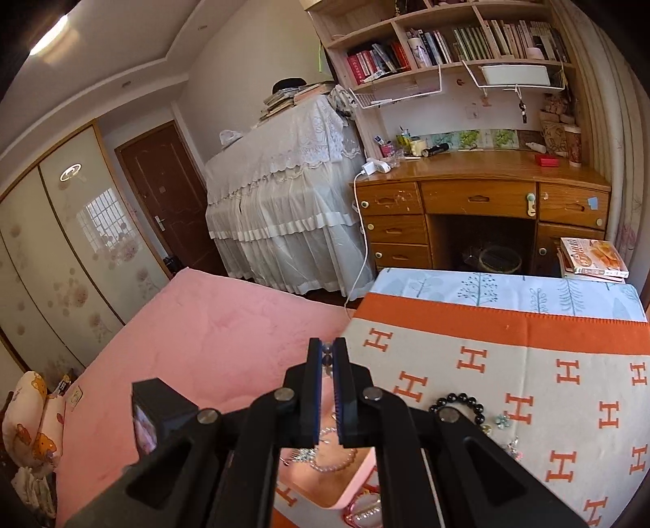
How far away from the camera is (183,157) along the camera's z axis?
2.561 meters

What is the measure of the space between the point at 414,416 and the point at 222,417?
0.063m

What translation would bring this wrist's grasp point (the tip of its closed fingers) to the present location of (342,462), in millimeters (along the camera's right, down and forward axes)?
(22, 212, 142)

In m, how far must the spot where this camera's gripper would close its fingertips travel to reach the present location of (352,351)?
0.325

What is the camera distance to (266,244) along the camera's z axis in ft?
5.350

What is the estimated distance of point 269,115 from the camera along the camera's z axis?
132.3 centimetres

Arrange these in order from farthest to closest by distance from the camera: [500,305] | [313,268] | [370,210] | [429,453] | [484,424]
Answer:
1. [313,268]
2. [370,210]
3. [500,305]
4. [484,424]
5. [429,453]

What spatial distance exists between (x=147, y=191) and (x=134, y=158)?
19.45 inches

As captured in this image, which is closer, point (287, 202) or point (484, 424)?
point (484, 424)

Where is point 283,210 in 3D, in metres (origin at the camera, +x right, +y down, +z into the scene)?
(-0.241, -0.399, 1.372)

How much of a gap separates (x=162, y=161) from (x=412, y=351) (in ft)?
11.029

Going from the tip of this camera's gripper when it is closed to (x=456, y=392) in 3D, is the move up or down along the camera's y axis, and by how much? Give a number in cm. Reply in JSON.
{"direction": "down", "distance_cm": 12.7}

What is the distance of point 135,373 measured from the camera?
33.94 inches

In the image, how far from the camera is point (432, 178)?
865 millimetres

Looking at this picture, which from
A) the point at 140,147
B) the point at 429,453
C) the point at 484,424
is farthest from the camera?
the point at 140,147

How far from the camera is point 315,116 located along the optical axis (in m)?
1.090

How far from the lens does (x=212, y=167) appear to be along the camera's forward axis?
1.920 meters

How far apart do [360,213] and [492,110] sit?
959 mm

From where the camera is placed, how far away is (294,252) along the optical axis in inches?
61.51

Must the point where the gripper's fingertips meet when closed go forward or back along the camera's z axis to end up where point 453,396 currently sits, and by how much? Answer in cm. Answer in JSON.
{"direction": "forward", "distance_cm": 15.6}

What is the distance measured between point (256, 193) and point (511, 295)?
4.911 ft

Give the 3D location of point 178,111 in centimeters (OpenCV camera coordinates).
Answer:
(-189.4, -217.2, 223.4)

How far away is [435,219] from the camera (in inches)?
41.46

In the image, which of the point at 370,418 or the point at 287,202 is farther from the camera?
the point at 287,202

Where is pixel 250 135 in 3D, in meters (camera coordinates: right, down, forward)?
(-0.523, -1.006, 1.470)

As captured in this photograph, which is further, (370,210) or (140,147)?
(140,147)

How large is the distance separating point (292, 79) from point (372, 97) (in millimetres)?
511
